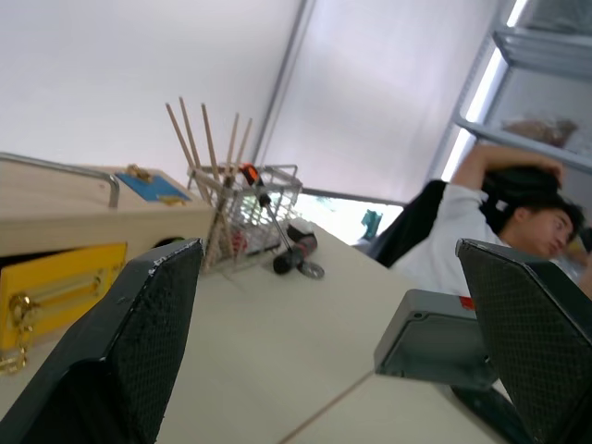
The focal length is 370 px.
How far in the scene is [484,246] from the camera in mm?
91

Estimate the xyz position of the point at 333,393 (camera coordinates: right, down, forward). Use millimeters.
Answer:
(40, 186, 388)

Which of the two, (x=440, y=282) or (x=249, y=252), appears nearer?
(x=249, y=252)

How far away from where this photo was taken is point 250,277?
56.1 centimetres

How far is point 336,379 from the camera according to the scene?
0.41m

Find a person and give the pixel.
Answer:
(531, 233)

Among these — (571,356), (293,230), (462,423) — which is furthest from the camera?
(293,230)

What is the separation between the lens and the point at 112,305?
2.52 inches

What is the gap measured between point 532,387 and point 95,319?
84mm

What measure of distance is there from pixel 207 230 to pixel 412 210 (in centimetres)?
75.6

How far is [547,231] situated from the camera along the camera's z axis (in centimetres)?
92.6

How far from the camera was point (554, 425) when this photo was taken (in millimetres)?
66

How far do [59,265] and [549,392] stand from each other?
33.7 centimetres

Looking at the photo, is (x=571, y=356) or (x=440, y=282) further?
(x=440, y=282)

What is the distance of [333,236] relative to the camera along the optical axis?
872mm

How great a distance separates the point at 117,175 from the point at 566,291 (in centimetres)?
43.7

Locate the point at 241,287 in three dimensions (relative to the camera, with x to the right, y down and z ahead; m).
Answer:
(-0.079, 0.098, 0.528)

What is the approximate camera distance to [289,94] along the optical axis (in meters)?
1.15
